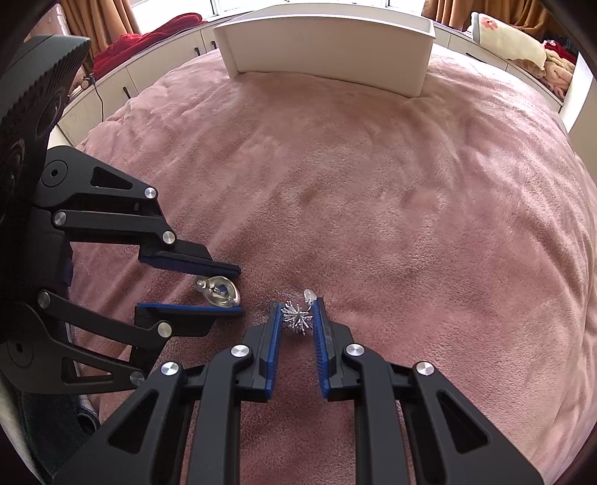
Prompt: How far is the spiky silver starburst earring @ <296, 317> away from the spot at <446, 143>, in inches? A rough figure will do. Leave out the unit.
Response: 7

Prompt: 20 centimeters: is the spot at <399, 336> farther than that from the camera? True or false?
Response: false

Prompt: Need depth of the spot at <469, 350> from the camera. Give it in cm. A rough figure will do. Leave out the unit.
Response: 8

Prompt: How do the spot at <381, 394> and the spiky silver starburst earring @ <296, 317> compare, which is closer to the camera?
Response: spot at <381, 394>

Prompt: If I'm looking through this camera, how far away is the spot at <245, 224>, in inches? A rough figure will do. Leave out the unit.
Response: 6

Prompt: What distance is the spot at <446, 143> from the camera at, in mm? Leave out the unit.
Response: 155

